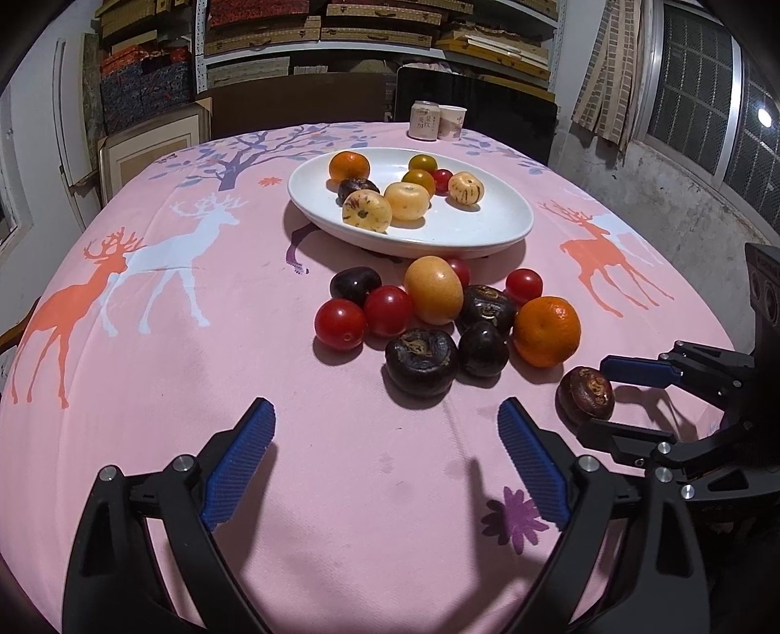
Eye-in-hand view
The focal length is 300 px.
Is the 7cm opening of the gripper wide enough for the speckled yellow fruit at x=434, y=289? Yes
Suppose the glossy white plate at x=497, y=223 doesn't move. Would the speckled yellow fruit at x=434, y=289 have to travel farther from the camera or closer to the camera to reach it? Farther
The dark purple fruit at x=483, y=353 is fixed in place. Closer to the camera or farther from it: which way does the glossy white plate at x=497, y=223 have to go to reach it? Closer
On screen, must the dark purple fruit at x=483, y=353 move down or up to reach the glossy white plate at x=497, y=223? Up
